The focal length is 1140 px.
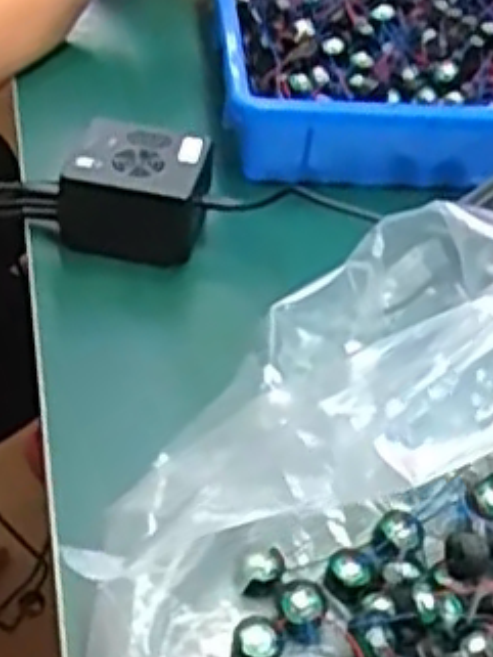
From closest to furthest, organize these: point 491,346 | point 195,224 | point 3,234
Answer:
point 491,346
point 195,224
point 3,234

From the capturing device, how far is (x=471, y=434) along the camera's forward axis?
347 millimetres

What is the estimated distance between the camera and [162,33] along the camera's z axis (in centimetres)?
100.1

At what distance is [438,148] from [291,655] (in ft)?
1.324

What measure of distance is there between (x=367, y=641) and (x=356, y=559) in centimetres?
4.5

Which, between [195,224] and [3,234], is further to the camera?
[3,234]

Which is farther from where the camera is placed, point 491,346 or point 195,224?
point 195,224

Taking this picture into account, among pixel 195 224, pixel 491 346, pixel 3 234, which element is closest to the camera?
pixel 491 346

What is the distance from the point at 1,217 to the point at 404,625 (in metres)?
0.407

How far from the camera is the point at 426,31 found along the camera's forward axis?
33.29 inches

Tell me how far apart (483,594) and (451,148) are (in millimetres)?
364

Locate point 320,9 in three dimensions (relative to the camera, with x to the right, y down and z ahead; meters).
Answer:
(0.054, -0.238, 0.867)

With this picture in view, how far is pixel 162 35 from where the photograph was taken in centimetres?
100.1

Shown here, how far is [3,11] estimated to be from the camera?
2.799 feet

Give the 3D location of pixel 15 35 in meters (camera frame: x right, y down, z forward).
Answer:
(-0.178, -0.224, 0.872)

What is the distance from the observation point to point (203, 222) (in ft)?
2.283

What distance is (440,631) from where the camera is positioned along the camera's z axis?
0.462 metres

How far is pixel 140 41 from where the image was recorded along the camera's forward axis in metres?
0.988

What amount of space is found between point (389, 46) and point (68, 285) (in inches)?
12.44

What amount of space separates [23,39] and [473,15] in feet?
1.114

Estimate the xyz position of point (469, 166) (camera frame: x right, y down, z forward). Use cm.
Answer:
(14.5, -10.5, 76.4)

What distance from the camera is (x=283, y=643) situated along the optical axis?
457 mm
